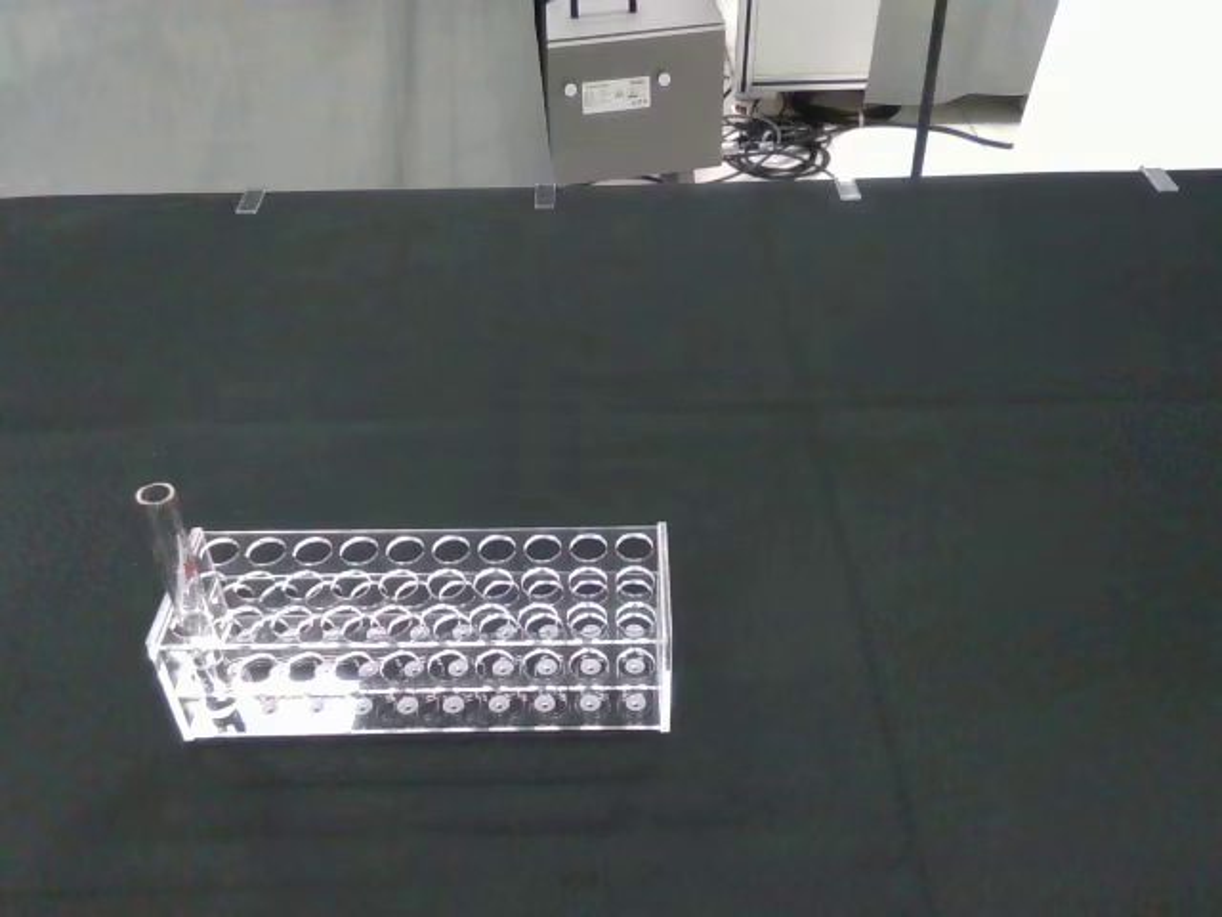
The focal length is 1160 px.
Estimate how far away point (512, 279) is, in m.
0.943
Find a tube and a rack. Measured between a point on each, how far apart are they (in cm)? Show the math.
Tube: at (165, 549), depth ≈ 54.0 cm
Rack: at (440, 709), depth ≈ 61.0 cm
Difference in the image plane ≈ 14.6 cm
Depth difference = 61.0 - 54.0 = 7.0 cm
Distance = √(difference in the image plane² + depth difference²) = √(14.6² + 7.0²) = 16.2 cm
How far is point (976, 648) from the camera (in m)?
0.647
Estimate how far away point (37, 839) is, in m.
0.559
